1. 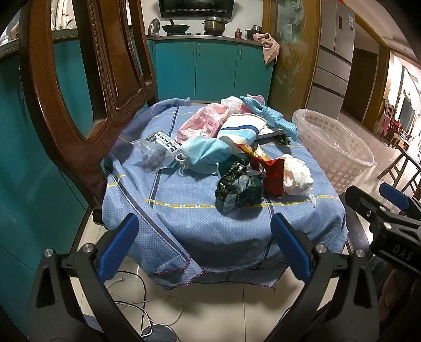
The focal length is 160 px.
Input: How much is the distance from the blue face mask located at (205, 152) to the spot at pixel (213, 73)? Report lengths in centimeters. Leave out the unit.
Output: 157.2
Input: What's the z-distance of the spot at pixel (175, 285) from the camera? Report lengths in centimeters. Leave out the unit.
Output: 20.4
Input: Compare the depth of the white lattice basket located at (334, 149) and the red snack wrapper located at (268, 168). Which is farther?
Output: white lattice basket
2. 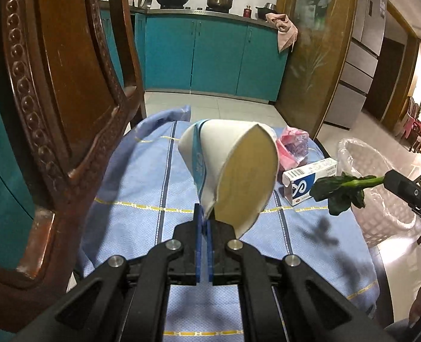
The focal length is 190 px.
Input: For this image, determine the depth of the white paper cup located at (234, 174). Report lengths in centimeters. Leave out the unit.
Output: 9.1
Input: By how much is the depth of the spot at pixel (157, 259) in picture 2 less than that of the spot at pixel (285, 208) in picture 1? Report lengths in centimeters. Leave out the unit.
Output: 14.0
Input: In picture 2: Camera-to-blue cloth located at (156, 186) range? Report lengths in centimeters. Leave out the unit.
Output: 26.0
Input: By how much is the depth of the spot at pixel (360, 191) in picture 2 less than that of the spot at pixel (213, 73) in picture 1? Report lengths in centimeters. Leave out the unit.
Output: 133.3
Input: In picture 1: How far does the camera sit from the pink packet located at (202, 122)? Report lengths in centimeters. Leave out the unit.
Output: 32.0
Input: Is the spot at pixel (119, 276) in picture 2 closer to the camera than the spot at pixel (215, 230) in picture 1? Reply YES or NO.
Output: YES.
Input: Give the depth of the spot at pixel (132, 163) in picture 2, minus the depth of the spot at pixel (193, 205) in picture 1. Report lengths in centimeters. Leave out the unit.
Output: 7.2
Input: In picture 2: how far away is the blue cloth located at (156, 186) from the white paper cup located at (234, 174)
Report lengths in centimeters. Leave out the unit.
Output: 19.2
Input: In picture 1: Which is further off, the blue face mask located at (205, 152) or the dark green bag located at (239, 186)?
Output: blue face mask
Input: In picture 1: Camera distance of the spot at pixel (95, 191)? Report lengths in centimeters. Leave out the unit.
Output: 17.3
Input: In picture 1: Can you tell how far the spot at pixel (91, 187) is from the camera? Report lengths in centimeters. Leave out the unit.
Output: 16.8
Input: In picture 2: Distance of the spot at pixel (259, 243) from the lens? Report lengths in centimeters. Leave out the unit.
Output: 21.3
